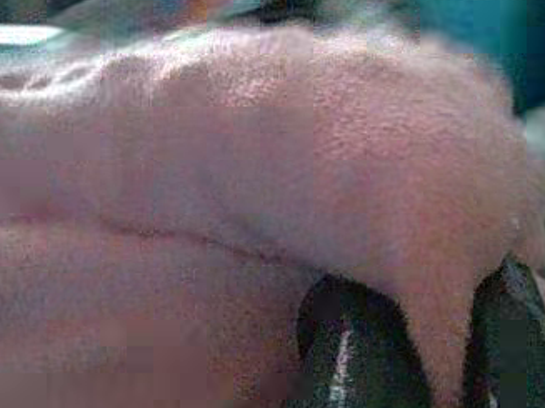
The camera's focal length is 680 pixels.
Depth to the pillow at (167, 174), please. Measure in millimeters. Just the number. 97
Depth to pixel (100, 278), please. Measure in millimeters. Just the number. 99
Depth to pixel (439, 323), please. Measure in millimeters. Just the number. 64
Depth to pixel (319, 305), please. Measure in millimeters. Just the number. 72
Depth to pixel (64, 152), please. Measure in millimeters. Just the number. 109
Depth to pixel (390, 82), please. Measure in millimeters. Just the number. 83
